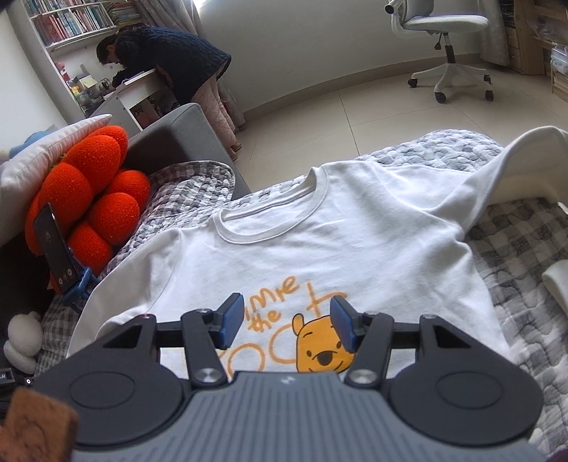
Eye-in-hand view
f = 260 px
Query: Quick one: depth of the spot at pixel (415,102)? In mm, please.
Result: That's 1192 mm.
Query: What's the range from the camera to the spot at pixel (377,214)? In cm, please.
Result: I'd say 23.1 cm.
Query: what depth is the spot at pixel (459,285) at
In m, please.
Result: The spot at pixel (459,285) sits about 0.153 m away.
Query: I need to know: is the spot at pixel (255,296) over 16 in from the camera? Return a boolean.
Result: False
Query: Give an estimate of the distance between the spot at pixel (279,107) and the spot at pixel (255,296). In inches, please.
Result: It's about 76.7 in.
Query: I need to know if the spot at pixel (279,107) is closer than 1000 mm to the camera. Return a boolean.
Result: False
